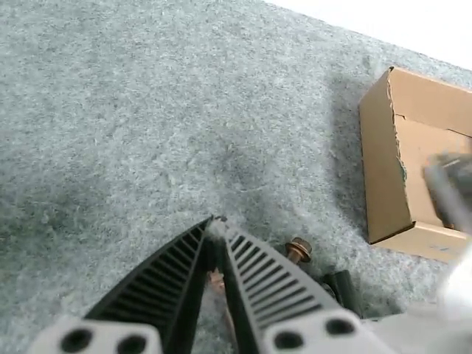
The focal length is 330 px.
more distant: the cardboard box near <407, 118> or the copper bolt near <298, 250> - The cardboard box
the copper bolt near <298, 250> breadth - 0.7 inches
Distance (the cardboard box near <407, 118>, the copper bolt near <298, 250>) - 7.9 inches
